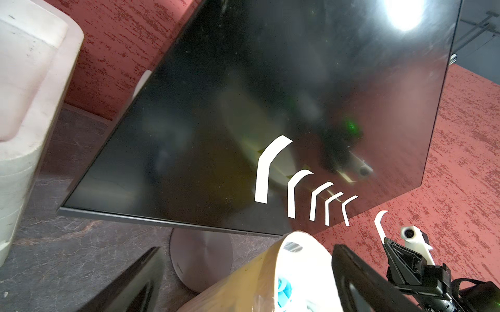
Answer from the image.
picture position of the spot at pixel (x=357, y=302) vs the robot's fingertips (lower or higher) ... lower
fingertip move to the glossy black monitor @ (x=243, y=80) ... left by 0 cm, up by 8 cm, forward by 7 cm
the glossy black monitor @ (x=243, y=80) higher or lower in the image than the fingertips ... higher
